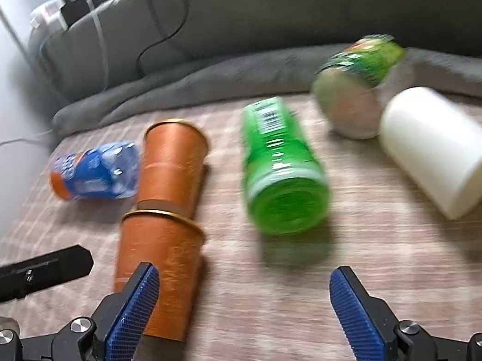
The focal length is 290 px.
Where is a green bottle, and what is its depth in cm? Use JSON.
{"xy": [285, 183], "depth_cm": 18.4}
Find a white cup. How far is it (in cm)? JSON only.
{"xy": [454, 160], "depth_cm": 15.0}
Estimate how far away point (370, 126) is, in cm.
23.8
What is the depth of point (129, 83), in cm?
43.5
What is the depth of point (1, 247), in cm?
35.9
